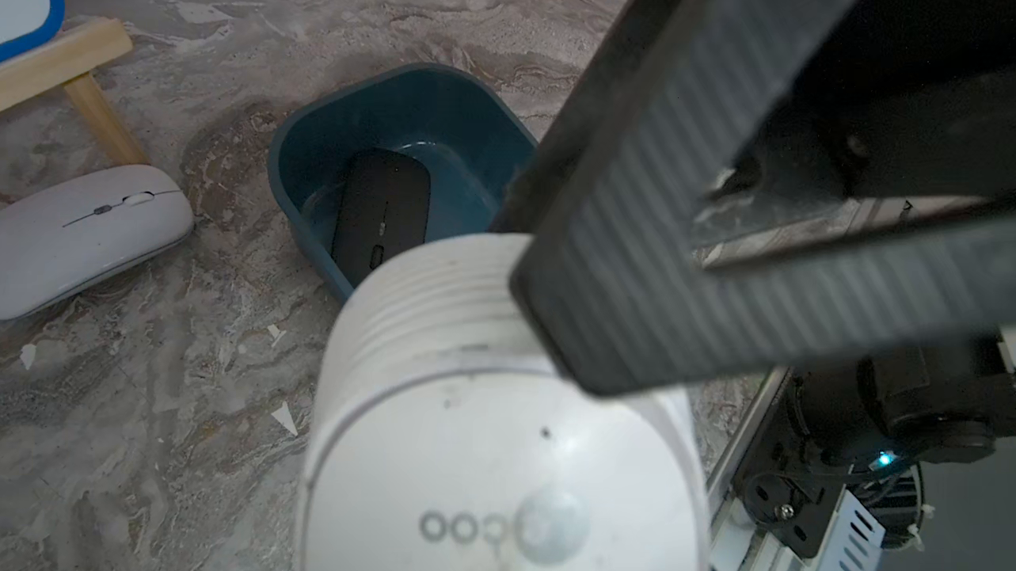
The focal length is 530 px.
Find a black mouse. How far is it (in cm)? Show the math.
Location: (383, 214)
Opposite edges: (337, 212), (427, 226)
Span in pixels = √((427 - 337)² + (226 - 212)²) = 91 px
True span ≈ 5.7 cm
Depth = focal length × true span / span in pixels = 530 × 5.7 / 91 = 33.2 cm
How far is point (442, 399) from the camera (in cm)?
6.4
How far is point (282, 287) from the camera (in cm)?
32.8
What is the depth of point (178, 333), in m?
0.299
